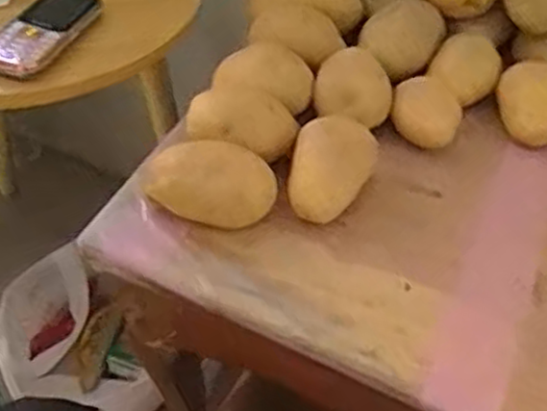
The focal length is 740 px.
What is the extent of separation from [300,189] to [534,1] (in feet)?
0.907

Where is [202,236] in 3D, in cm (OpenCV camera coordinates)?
(-5.0, 2.2, 51.8)

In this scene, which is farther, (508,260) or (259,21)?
(259,21)

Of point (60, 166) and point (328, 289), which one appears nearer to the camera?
point (328, 289)

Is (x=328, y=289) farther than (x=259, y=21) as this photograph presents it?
No

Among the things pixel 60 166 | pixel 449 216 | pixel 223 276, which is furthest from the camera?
pixel 60 166

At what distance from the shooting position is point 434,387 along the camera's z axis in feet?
1.510

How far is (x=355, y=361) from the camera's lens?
46.8cm

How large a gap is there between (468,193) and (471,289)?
0.308 ft

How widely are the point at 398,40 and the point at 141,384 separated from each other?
0.519m

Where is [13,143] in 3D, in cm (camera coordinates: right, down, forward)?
(-43.9, -10.4, 122.8)

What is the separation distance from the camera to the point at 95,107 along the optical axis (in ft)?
3.869

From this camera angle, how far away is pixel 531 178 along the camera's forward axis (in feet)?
1.949

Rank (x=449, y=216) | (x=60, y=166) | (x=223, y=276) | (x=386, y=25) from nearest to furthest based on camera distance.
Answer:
(x=223, y=276) → (x=449, y=216) → (x=386, y=25) → (x=60, y=166)

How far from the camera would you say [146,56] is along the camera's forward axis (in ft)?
2.012

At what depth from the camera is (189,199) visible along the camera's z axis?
0.503m

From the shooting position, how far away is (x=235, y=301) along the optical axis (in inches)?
19.28

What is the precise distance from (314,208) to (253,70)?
0.462ft

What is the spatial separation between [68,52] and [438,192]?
317mm

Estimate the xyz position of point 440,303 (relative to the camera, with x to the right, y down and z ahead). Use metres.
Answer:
(0.111, 0.065, 0.506)

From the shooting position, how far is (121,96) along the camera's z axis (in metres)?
1.177

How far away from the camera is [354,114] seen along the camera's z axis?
587 millimetres

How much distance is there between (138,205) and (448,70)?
28.7cm
